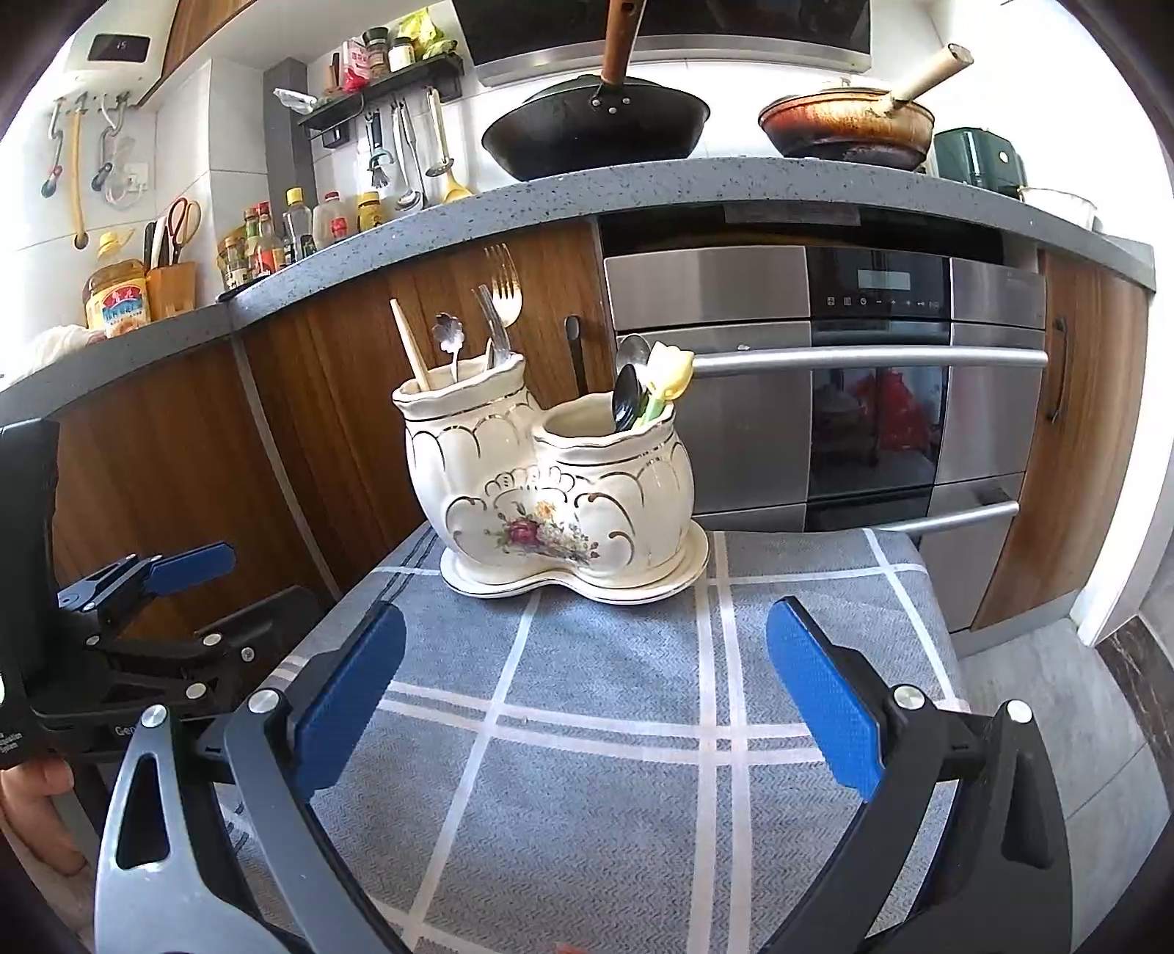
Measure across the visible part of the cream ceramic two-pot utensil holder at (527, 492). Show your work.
True span: about 15.7 cm
Opposite edges: (421, 504), (681, 444)
Span in pixels = sqrt((681 - 421)^2 + (504 - 444)^2) = 267 px
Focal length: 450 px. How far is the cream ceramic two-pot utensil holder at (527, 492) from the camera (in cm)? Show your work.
Distance from the camera = focal length * true span / span in pixels = 450 * 15.7 / 267 = 26.5 cm
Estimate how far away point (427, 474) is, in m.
0.25
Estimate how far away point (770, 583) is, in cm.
27.0
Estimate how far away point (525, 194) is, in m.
0.34
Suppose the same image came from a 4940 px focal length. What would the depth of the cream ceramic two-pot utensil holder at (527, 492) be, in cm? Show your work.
Distance from the camera = focal length * true span / span in pixels = 4940 * 15.7 / 267 = 290.5 cm
